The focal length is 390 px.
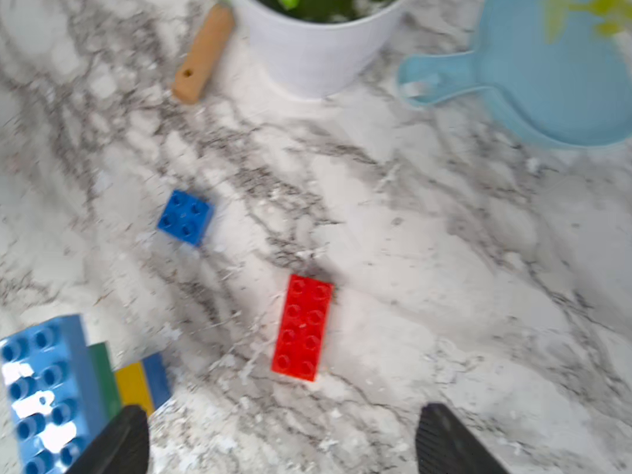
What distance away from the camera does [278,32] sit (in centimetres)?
21.6

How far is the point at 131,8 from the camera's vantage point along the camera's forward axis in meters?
0.321

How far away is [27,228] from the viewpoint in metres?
0.290

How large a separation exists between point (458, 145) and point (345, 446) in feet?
0.750

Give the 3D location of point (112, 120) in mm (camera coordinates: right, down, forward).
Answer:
(-172, -91, 306)

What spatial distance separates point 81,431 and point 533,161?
13.62 inches

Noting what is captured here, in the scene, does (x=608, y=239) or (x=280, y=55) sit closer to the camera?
(x=280, y=55)

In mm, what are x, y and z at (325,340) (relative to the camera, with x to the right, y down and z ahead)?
(5, 70, 299)

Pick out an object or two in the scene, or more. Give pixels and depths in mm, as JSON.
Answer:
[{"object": "dish", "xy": [559, 89], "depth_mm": 332}]

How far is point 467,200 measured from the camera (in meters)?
0.322

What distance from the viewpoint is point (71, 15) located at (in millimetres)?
316

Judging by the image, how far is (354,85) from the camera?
1.074 ft

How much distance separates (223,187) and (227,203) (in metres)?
0.012

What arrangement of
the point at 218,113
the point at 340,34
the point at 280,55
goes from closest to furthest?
1. the point at 340,34
2. the point at 280,55
3. the point at 218,113

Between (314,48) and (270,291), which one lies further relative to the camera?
(270,291)

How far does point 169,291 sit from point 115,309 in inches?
1.70

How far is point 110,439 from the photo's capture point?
0.080 m

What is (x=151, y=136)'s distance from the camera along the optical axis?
1.009ft
